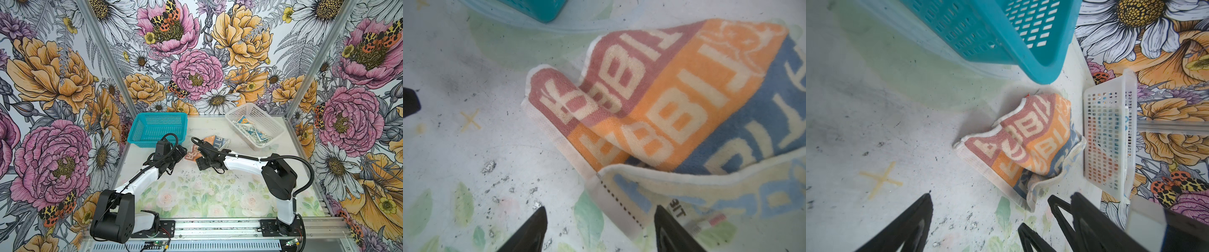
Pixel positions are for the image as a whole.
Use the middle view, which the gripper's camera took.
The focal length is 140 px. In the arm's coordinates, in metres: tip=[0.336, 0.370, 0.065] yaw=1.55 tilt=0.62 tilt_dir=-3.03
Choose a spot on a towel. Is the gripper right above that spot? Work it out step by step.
Towel: at (664, 98)
Where the gripper would land: (604, 191)
Offset right in the picture ≈ 0.053 m
Offset up in the picture ≈ 0.080 m
Picture right, in the arm's axes = (cos(yaw), sin(yaw)) = (cos(1.55), sin(1.55)) = (0.021, 1.000)
Picture up, in the arm's axes = (-sin(yaw), cos(yaw)) = (-1.000, 0.021)
Move = offset right × picture right + offset up × picture up = 0.053 × (0.021, 1.000) + 0.080 × (-1.000, 0.021) = (-0.079, 0.055) m
Target = tip + move = (0.336, 0.370) + (-0.079, 0.055) = (0.257, 0.425) m
Length of the move = √((-0.079)² + 0.055²) = 0.096 m
Lined up (within 0.02 m)? 0.096 ≥ 0.02, so no
